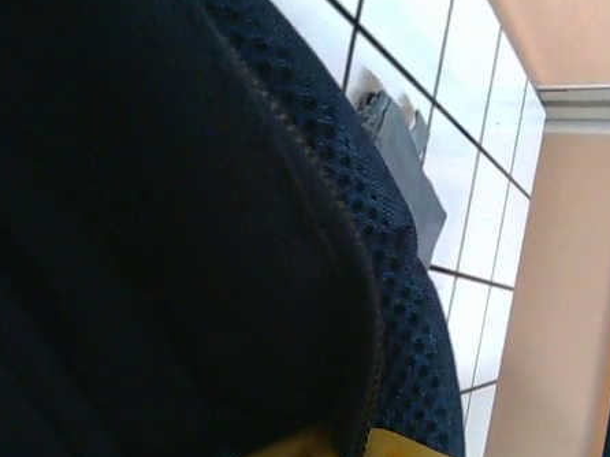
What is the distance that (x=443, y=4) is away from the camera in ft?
1.081

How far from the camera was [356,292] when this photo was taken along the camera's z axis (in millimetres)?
90

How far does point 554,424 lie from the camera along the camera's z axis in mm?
573

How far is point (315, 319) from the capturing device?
94mm

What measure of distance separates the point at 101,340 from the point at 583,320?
0.600 m

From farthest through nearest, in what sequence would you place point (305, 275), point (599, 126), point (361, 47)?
point (599, 126), point (361, 47), point (305, 275)

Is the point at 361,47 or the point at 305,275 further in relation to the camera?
the point at 361,47

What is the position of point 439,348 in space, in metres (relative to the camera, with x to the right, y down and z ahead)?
(0.026, 0.023, 0.100)

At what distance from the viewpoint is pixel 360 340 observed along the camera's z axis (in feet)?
0.293

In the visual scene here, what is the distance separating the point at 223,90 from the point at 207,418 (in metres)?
0.059

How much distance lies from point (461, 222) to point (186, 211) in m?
0.340

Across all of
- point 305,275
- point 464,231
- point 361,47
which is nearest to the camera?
point 305,275

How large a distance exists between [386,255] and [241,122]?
0.113 ft

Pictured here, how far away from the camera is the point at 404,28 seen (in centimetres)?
29.2

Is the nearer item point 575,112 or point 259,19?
point 259,19

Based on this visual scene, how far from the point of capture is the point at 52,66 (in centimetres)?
9.4

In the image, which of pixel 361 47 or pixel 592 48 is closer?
pixel 361 47

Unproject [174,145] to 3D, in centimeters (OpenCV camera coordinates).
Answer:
(-2.2, -1.4, 9.3)

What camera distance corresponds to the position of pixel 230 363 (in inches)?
3.88

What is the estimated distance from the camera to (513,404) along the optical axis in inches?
22.74

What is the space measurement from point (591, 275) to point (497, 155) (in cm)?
23.3

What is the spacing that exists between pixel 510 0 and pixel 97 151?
16.49 inches

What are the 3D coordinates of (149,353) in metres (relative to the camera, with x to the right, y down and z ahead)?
(-0.028, 0.023, 0.100)
